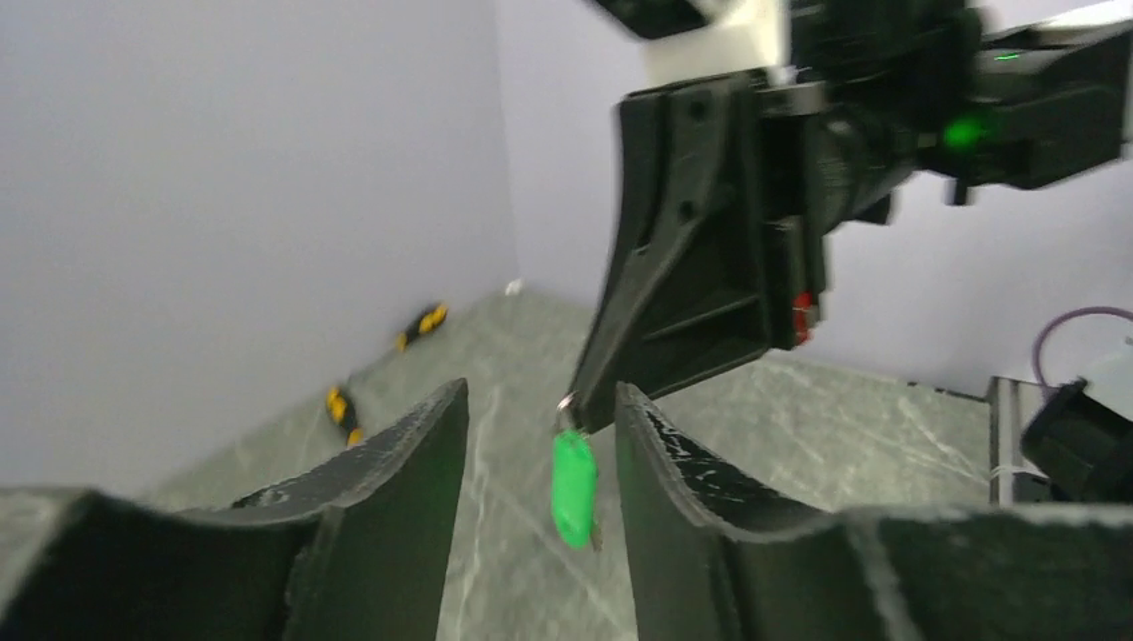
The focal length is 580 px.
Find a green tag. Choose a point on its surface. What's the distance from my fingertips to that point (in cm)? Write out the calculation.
Where the fingertips would meet: at (541, 392), depth ≈ 14.9 cm
Green tag: at (576, 466), depth ≈ 20.3 cm
Ahead = object depth − fingertip depth = 20.3 − 14.9 = 5.4 cm
Right of the fingertips ≈ 1.0 cm
Down from the fingertips ≈ 3.3 cm
Total distance = √(ahead² + right² + down²) = √(5.4² + 1.0² + 3.3²) = 6.4 cm
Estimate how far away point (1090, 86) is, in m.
0.228
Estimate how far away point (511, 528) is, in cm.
51.4
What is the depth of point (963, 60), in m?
0.234
